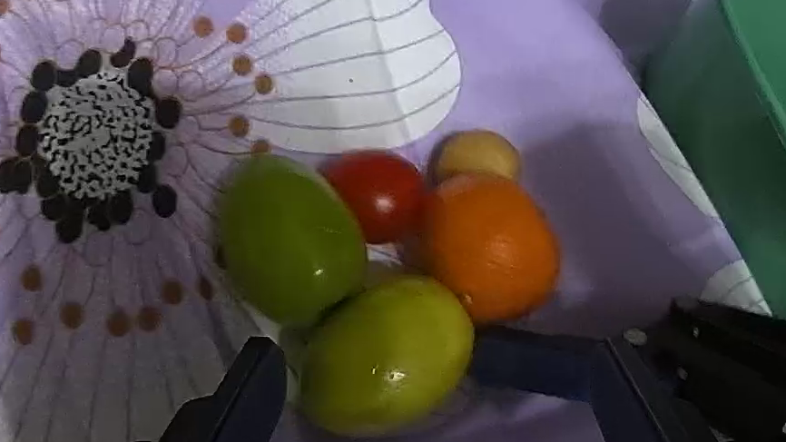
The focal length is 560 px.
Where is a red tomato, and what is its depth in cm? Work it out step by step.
Pixel: (380, 187)
Edge pixels: (357, 152), (410, 233)
Apparent size = sqrt((410 - 357)^2 + (233 - 152)^2) = 97 px
Actual size: about 2.7 cm
Depth = focal length * actual size / apparent size = 560 * 2.7 / 97 = 15.6 cm
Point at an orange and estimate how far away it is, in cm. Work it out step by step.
Pixel: (491, 249)
Edge pixels: (437, 188), (542, 302)
Apparent size = sqrt((542 - 437)^2 + (302 - 188)^2) = 155 px
Actual size: about 4.1 cm
Depth = focal length * actual size / apparent size = 560 * 4.1 / 155 = 14.8 cm
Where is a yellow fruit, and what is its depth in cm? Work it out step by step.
Pixel: (476, 150)
Edge pixels: (436, 156), (518, 153)
Apparent size = sqrt((518 - 436)^2 + (156 - 153)^2) = 82 px
Actual size: about 2.6 cm
Depth = focal length * actual size / apparent size = 560 * 2.6 / 82 = 17.8 cm
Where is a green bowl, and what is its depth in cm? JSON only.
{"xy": [779, 130], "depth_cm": 16.8}
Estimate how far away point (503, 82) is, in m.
0.197
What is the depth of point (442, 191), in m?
0.148
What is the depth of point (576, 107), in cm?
20.2
